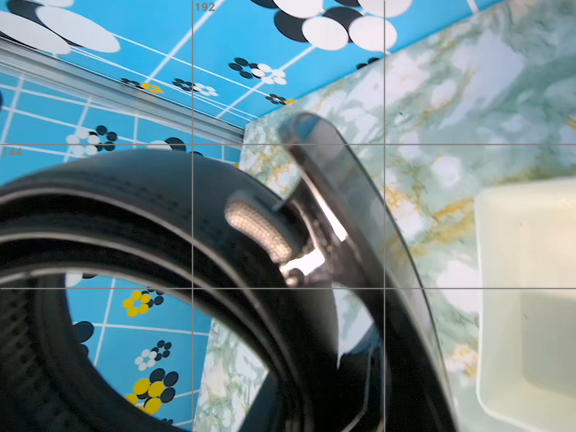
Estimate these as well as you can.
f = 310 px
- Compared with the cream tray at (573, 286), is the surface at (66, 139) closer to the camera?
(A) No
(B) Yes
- A
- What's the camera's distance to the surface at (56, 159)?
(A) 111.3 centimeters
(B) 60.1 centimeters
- B
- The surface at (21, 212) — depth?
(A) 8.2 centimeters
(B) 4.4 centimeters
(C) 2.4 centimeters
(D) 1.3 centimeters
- A
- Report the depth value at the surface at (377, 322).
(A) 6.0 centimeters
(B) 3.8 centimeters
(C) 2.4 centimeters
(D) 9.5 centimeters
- A
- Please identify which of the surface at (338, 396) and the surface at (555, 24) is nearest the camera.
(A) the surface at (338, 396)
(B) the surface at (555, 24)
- A
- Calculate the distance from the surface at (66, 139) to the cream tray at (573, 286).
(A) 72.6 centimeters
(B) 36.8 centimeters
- A
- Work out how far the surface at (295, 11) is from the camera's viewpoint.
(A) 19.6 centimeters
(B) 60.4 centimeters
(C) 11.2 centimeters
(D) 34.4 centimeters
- D
